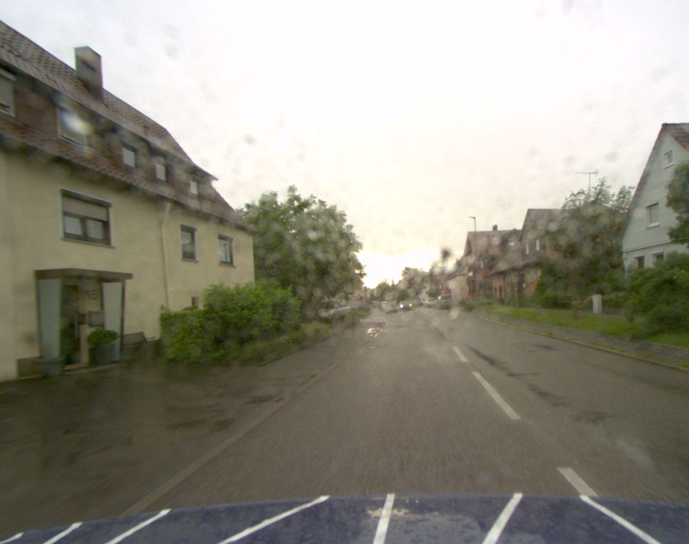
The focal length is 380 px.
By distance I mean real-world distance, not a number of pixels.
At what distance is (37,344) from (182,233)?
6.18m

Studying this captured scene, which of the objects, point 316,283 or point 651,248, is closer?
point 651,248

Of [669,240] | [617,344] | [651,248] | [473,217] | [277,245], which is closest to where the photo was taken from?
[617,344]

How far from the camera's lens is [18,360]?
8967mm

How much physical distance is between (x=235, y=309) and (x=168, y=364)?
2.12 meters

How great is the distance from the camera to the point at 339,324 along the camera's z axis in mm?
24482

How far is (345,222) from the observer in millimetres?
27103

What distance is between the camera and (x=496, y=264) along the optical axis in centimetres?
4938

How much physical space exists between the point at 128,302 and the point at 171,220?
3430 mm

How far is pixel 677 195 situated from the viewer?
39.0 feet

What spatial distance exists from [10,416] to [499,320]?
63.2ft

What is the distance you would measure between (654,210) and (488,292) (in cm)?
2723

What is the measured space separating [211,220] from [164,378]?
27.6 ft

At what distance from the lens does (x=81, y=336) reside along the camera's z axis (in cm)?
1044

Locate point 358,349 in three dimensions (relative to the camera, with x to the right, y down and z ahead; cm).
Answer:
(60, 277, 1313)

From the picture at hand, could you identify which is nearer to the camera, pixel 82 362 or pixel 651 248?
pixel 82 362

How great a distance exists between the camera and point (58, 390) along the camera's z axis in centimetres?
831

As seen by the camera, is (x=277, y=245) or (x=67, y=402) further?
(x=277, y=245)

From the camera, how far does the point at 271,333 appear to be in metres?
13.2

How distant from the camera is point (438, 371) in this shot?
8.37m

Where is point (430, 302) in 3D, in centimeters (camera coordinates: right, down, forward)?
(1557, 550, 6428)

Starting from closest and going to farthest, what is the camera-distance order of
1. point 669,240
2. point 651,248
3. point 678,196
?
point 678,196
point 669,240
point 651,248

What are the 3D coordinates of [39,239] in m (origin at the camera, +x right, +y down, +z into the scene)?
(-6.88, -0.68, 9.76)
